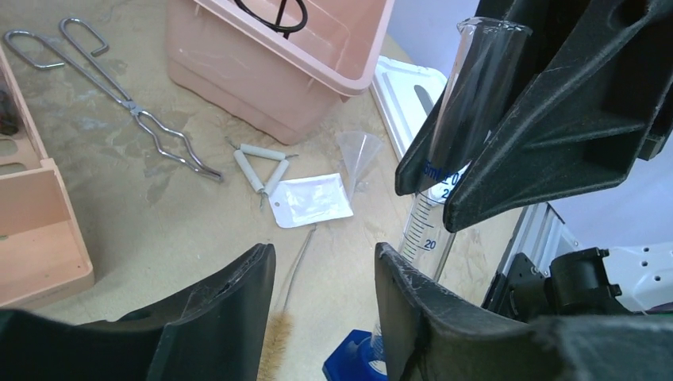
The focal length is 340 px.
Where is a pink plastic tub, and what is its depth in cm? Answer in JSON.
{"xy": [276, 79], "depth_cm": 33.7}
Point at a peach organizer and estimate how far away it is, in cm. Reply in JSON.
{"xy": [45, 263], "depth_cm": 26.0}
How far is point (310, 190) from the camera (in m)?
0.415
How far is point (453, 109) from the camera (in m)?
0.119
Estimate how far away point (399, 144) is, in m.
0.539
